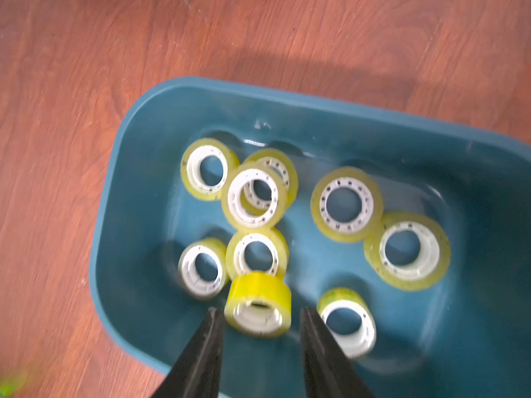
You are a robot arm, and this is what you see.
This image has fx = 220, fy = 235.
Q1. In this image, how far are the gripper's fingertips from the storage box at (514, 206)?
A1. ~13.8 centimeters

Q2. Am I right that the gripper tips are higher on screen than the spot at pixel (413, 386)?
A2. yes

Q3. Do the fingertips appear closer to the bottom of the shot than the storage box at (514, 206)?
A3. yes

